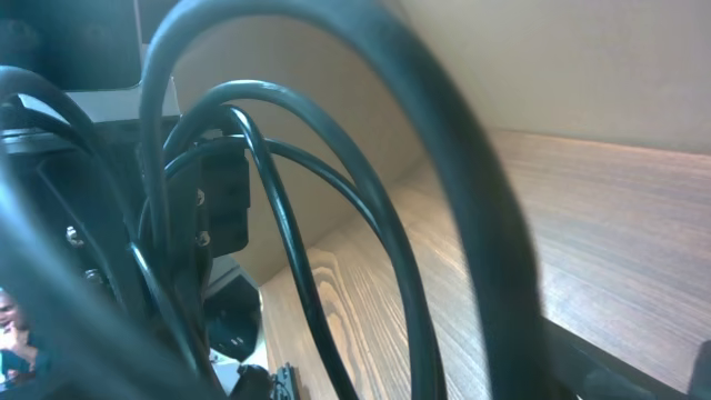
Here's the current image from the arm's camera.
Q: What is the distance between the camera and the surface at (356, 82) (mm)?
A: Depth: 996mm.
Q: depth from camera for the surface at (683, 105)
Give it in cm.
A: Estimated at 52.6cm.
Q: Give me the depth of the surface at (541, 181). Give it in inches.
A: I'd say 27.5in.
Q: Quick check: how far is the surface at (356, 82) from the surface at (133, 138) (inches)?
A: It comes to 36.1in.
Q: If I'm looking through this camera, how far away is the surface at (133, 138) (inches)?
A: 5.3in.
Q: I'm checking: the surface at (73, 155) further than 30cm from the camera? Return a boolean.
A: false
